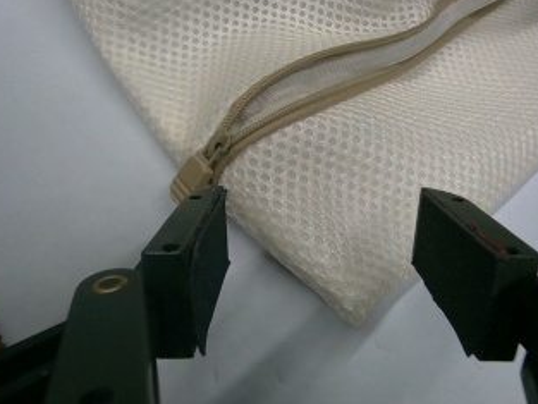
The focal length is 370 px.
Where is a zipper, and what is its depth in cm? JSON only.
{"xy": [279, 100], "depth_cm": 12.7}
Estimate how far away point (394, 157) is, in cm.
12.9
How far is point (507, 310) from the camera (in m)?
0.066
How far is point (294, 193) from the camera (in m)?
0.120
